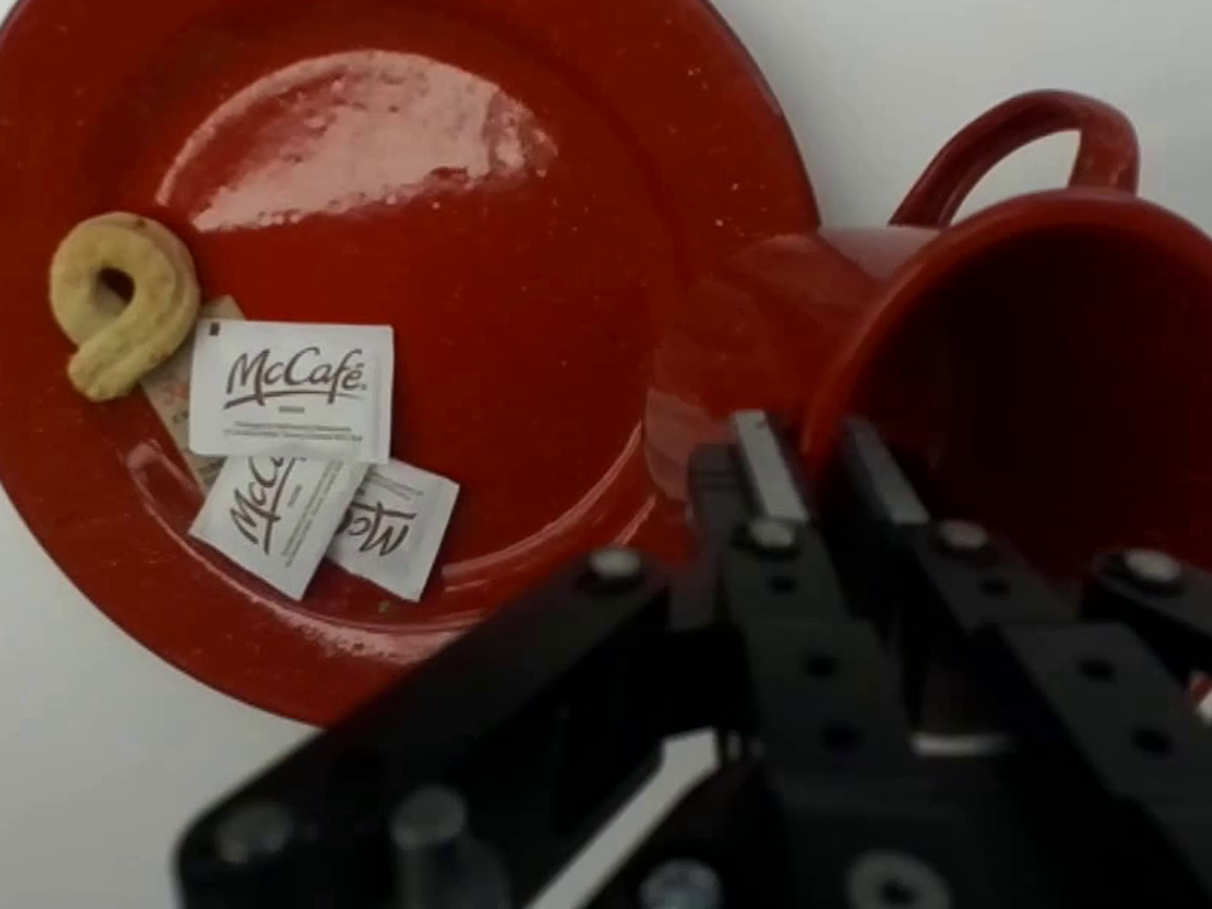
Operator: Is the cup located at (1041, 333)'s center x pixel coordinate less than the white paper tag located at (291, 389)'s?
a) yes
b) no
Robot: b
Operator: Seen from the camera, is the motion left or right when the hand shifts sideways from where the cup located at (1041, 333) is to where the white paper tag located at (291, 389) is?
a) right
b) left
Robot: b
Operator: Would an on-camera flash light the cup located at (1041, 333) more strongly than the white paper tag located at (291, 389)?
a) yes
b) no
Robot: a
Operator: If the cup located at (1041, 333) were perfectly sharp in this shot, would any blur on the white paper tag located at (291, 389) come from it being in front of the focus or behind the focus?
a) in front of the focus
b) behind the focus
Robot: b
